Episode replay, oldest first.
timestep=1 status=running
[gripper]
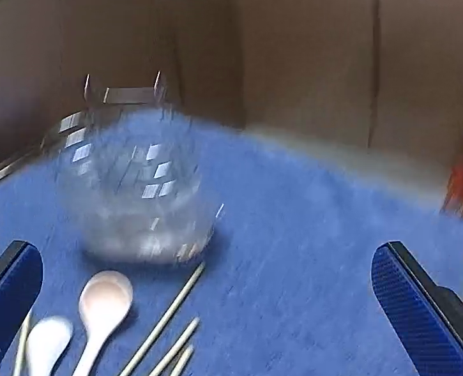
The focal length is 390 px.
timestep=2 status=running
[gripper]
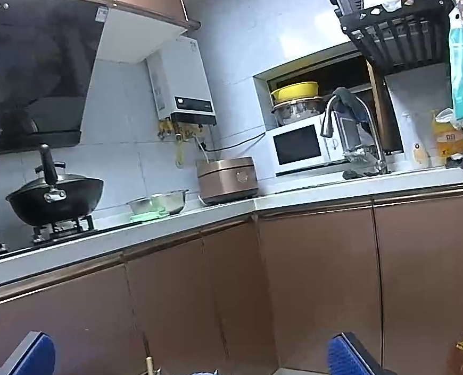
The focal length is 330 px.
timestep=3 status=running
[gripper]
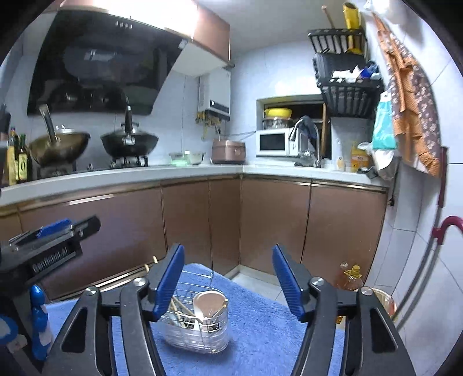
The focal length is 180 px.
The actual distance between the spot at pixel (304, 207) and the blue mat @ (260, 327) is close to 29.0 inches.
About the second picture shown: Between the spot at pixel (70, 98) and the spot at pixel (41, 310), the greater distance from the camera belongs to the spot at pixel (70, 98).
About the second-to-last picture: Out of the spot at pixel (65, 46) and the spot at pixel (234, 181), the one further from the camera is the spot at pixel (234, 181).
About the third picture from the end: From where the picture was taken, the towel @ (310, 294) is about 13.6 inches away.
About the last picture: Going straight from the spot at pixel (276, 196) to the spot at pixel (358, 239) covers 21.6 inches.
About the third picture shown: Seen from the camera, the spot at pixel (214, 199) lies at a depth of 37.5 inches.
